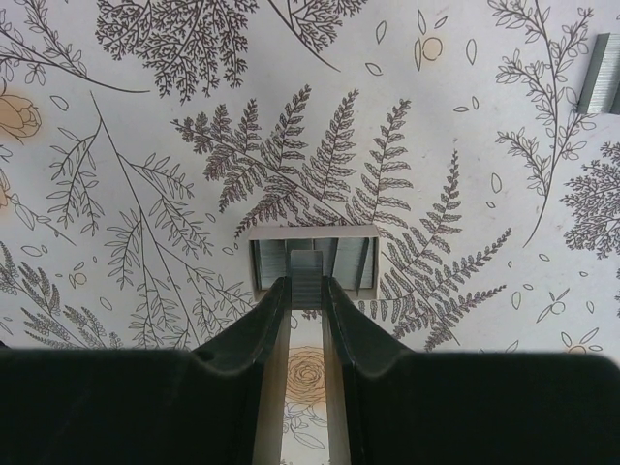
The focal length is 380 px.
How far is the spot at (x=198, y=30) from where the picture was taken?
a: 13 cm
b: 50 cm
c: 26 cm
a: 13 cm
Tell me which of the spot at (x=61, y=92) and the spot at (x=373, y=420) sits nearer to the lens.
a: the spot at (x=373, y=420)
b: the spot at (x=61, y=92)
a: the spot at (x=373, y=420)
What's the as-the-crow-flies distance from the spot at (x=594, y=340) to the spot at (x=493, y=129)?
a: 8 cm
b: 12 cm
b: 12 cm
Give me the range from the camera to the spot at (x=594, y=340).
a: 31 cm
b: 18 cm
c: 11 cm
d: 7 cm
b: 18 cm
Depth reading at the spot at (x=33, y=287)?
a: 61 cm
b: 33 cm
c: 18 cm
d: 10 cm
c: 18 cm
